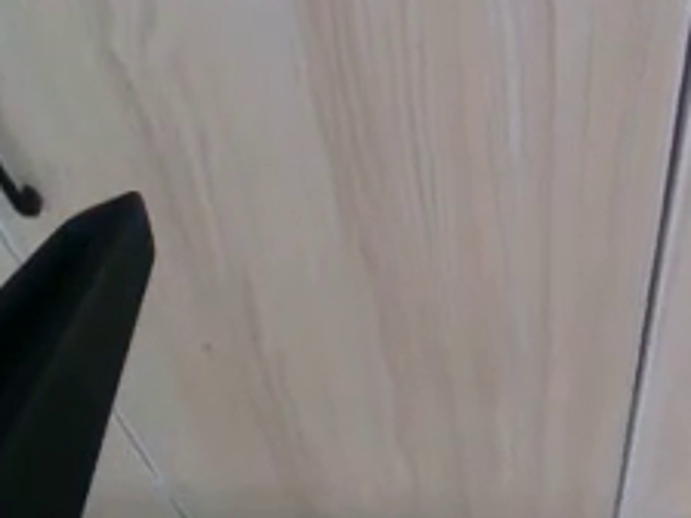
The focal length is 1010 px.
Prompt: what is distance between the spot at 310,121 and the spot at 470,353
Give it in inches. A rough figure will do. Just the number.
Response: 10

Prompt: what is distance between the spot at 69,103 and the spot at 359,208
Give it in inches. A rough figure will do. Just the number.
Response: 7

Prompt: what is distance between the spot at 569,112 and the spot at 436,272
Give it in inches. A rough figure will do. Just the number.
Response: 7

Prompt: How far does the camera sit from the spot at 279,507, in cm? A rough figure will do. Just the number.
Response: 103

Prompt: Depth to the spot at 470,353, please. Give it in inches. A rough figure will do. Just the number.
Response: 30

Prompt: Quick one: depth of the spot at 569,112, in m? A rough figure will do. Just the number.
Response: 0.56

